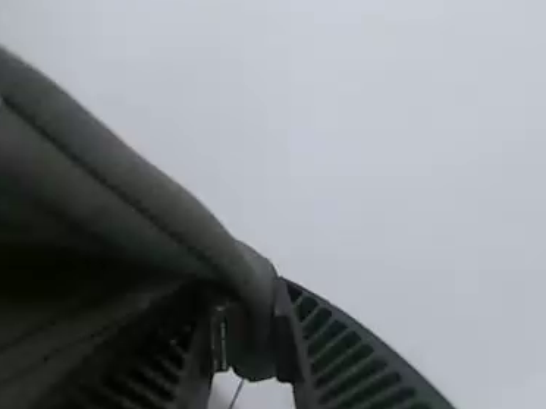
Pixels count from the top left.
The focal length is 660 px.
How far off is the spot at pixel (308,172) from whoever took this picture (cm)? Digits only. 49.8
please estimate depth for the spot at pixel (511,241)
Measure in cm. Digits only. 47.1
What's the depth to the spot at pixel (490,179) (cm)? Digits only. 45.6
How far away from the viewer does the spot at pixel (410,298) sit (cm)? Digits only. 51.7
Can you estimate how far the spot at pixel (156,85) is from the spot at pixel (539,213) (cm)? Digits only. 29.6
